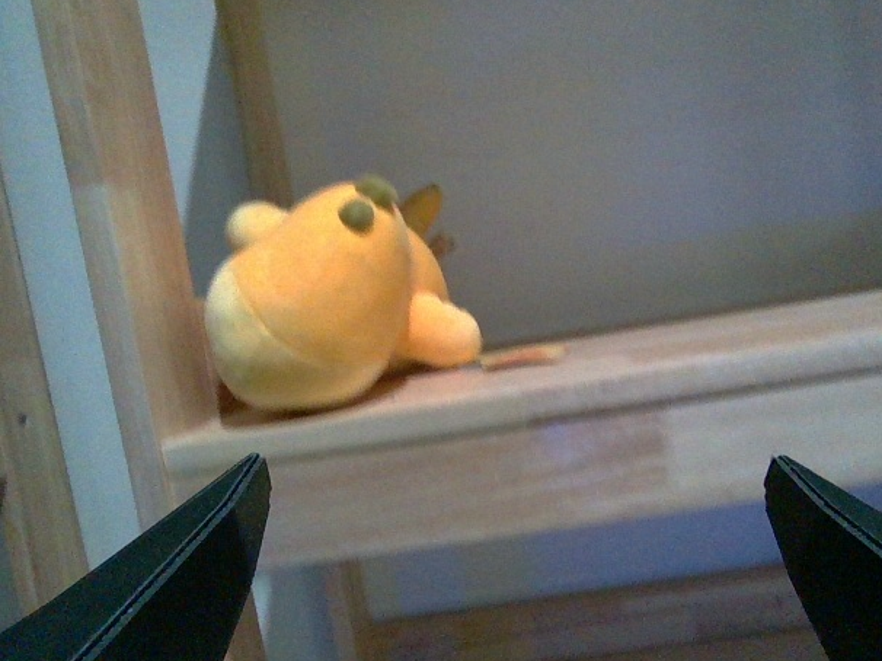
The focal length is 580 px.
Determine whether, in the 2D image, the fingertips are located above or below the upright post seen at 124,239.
Below
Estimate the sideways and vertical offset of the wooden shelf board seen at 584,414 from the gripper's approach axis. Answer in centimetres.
4.9cm right, then 9.7cm down
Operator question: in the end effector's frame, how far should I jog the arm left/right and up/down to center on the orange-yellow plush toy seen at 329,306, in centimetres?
7.3cm left, then 5.1cm down
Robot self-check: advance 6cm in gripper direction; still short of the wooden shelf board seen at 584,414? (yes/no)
Yes
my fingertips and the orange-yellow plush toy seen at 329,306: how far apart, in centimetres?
Around 19.5cm
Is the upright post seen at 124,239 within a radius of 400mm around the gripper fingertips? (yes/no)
Yes
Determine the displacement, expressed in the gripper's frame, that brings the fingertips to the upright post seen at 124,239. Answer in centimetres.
17.8cm left, then 2.6cm down, then 19.8cm forward
